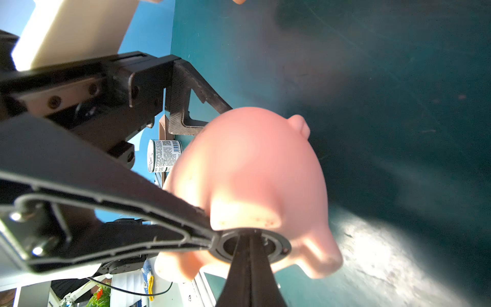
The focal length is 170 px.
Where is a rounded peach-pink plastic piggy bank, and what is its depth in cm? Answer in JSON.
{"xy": [246, 172], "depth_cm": 7.9}
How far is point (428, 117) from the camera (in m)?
0.09
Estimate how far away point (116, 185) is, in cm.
6.1
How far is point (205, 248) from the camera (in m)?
0.08
